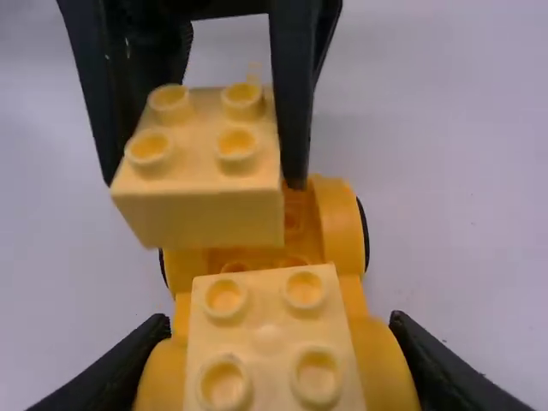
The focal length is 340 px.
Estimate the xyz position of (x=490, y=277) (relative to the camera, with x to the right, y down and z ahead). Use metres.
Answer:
(0.074, 0.023, 0.114)

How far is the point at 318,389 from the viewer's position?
5.9 centimetres

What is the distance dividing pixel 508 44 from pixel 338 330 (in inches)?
9.70

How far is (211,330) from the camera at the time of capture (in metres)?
0.067

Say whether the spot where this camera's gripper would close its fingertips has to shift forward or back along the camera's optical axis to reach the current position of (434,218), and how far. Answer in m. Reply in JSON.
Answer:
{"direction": "forward", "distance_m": 0.036}

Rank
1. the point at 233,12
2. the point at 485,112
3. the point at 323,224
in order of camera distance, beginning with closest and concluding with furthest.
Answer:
the point at 323,224
the point at 233,12
the point at 485,112

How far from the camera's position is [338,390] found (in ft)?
0.190

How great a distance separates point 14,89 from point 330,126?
0.660ft

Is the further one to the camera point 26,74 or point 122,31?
point 26,74

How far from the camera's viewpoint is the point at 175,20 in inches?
4.32

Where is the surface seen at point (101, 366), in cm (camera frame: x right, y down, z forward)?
(-3.4, 3.1, 6.5)

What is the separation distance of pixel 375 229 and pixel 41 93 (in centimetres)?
21.6

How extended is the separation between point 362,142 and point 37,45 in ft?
0.842

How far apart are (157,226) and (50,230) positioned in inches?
3.86

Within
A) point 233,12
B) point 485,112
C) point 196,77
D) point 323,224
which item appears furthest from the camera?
point 196,77

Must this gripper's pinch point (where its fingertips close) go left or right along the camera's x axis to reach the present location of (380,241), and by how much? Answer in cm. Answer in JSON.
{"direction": "right", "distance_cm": 3.9}

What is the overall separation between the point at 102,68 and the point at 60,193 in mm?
105

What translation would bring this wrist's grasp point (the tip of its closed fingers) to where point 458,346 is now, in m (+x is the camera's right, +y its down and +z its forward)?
(0.055, 0.007, 0.006)

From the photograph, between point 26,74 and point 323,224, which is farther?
point 26,74

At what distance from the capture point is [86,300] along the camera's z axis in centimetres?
11.6

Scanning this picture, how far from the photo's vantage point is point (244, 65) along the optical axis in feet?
0.714

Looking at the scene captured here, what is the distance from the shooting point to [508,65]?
0.202 m

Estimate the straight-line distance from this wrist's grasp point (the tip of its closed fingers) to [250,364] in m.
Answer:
0.034

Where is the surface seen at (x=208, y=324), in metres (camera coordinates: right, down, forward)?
(-0.013, 0.023, 0.068)

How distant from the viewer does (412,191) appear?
0.141 m

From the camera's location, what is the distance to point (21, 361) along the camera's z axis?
0.104 m

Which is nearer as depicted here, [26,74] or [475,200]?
[475,200]
